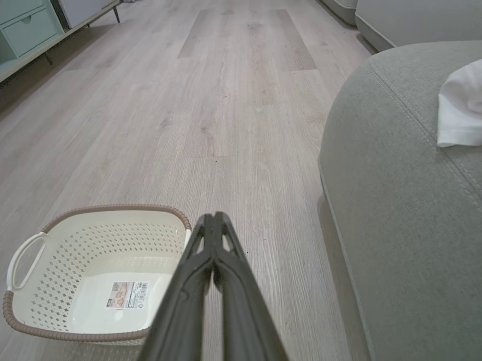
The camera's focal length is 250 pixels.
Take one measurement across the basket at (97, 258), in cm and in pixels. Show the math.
True size ~ 24.7 cm
Endpoints: (91, 342), (101, 206)
Size in the image = sqrt((101 - 91)**2 + (342 - 206)**2) = 136 px
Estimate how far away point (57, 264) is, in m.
0.501
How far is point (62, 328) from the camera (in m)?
0.468
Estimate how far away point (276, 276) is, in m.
0.523
